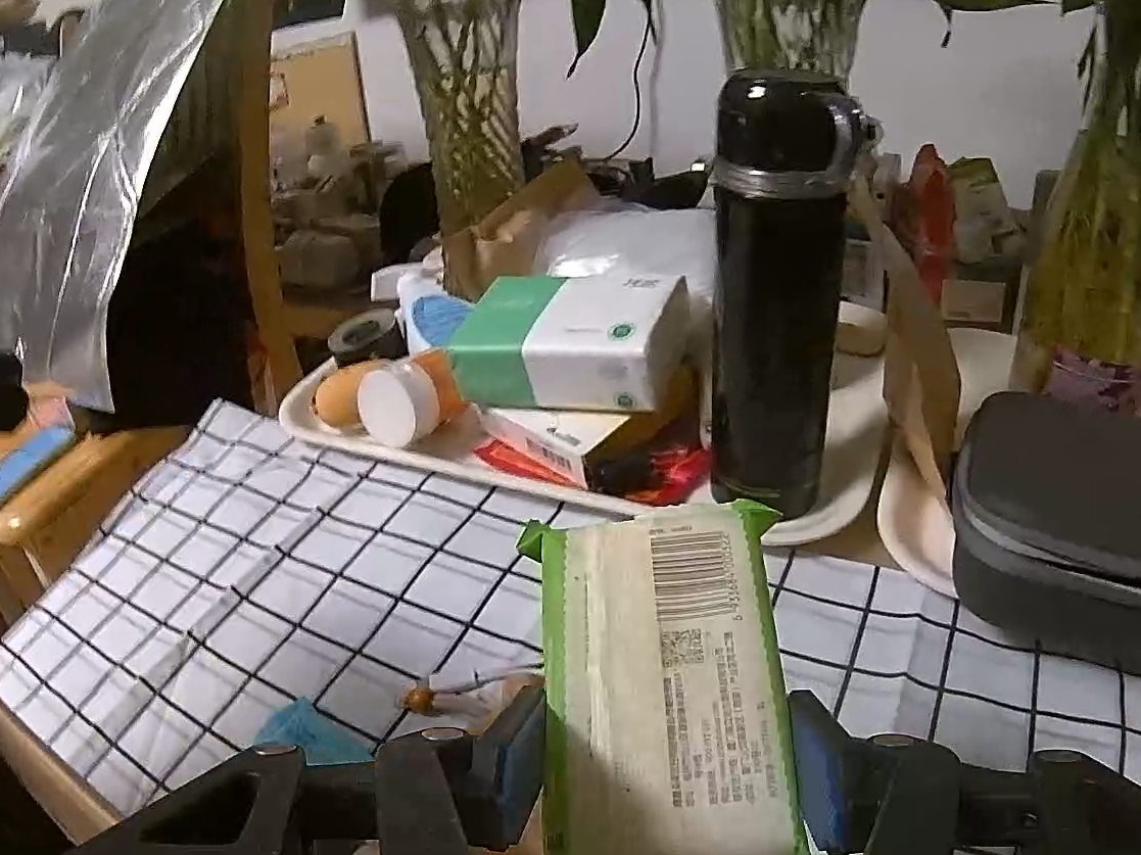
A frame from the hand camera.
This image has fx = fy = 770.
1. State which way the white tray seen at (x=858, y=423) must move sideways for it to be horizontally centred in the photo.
Left.
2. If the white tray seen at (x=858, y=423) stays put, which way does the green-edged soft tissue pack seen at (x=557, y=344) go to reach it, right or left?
Right.
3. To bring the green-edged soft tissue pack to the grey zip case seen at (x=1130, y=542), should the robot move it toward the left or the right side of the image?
Right.
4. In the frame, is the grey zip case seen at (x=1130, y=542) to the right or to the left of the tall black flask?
Right.
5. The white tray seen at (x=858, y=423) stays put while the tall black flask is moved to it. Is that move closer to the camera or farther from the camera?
Farther.
